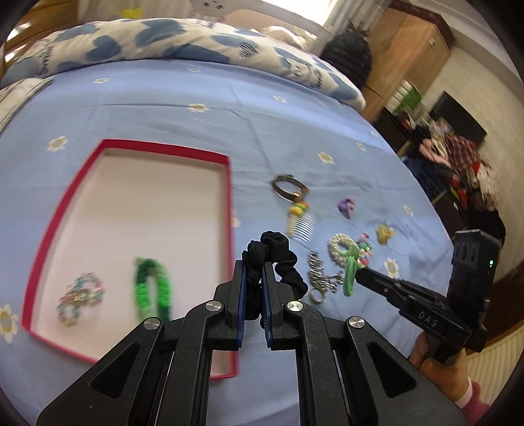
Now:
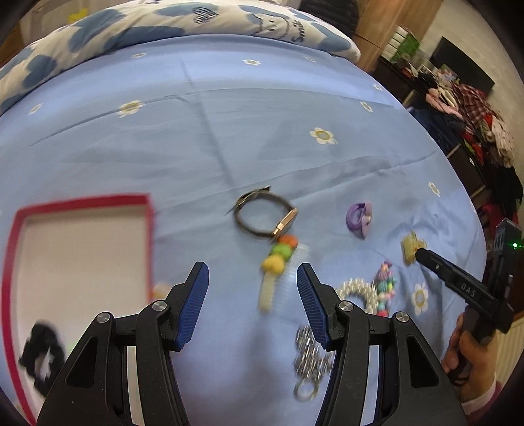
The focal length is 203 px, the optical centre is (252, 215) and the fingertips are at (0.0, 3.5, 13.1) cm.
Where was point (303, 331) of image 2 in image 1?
[312, 255]
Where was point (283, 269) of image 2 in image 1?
[301, 214]
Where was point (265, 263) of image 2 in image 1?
[291, 209]
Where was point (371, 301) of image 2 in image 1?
[354, 251]
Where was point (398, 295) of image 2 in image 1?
[374, 257]
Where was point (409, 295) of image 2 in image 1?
[383, 262]
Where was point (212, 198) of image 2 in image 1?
[258, 173]
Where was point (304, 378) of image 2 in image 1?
[315, 287]
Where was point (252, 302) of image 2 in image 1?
[282, 229]
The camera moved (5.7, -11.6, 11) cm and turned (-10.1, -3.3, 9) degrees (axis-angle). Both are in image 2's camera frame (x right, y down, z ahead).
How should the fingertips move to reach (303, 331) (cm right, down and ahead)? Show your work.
Match in image 1: (312, 255)
Lens distortion: too large to triangulate
Depth: about 16.2 cm
Right of the camera: about 4.8 cm
Down from the camera: about 10.7 cm
From the fingertips = (right, down, depth) - fingertips = (4.8, 10.7, 16.2) - (0.0, 3.5, 13.1) = (4.8, 7.2, 3.1) cm
Would the fingertips close on that exact spot? no
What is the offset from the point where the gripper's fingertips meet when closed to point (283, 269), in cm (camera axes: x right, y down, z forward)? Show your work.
Match in image 1: (301, 214)
Lens distortion: small
With the camera's turn undone = (301, 214) rotated by (10.1, 3.3, -9) degrees = (311, 169)
Parallax in y = 169 - 269 = -100 px
Pixels from centre = 169 - 215 = -46 px
Depth = (focal length * move down - pixels from centre * move ahead) / parallax = (203 * (-11.6) - (-46) * 11) / (-100) = (-2354.8 - (-506)) / (-100) = -1848.8 / (-100) = 18.5 cm
Right of the camera: about 2.9 cm
Down from the camera: about 5.1 cm
From the fingertips = (right, down, depth) - fingertips = (2.9, 5.1, 18.5) - (0.0, 3.5, 13.1) = (2.9, 1.6, 5.4) cm
Would the fingertips close on that exact spot? no
